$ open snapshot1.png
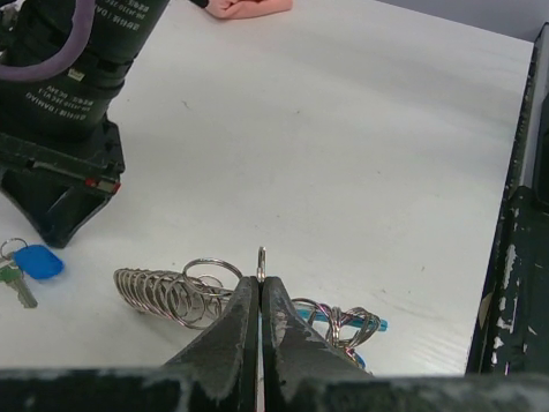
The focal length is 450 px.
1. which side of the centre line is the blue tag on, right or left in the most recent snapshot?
Left.
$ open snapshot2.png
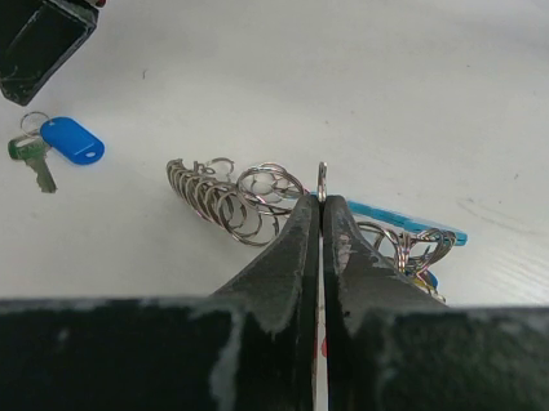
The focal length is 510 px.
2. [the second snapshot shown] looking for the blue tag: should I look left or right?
Left.
